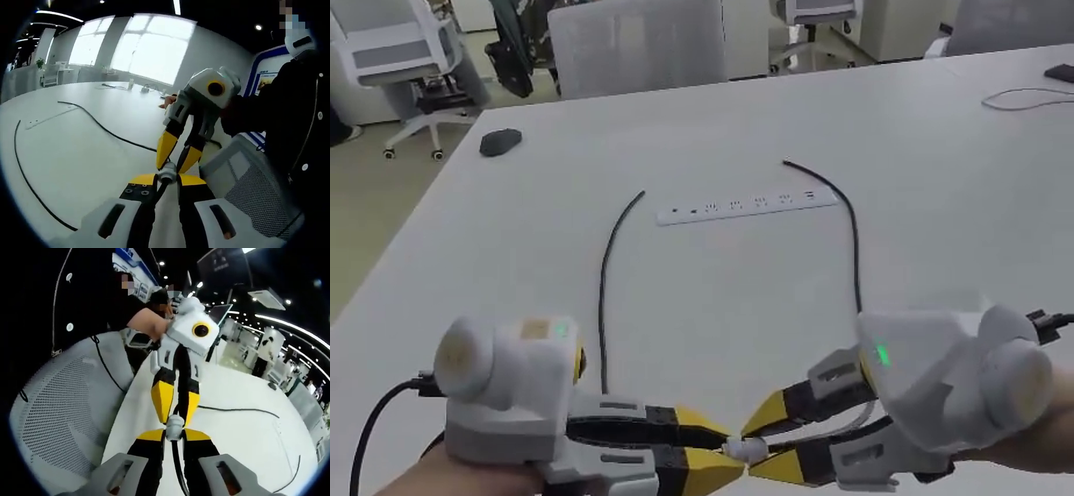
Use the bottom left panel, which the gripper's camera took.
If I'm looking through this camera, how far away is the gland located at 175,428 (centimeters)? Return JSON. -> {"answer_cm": 10.9}
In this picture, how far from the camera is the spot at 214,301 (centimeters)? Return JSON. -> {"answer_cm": 385.7}
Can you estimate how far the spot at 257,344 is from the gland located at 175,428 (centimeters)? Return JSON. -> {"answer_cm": 602.7}
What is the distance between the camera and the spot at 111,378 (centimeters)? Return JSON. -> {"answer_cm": 26.1}
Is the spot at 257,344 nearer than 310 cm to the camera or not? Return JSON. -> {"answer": false}
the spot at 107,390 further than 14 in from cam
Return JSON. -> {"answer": false}
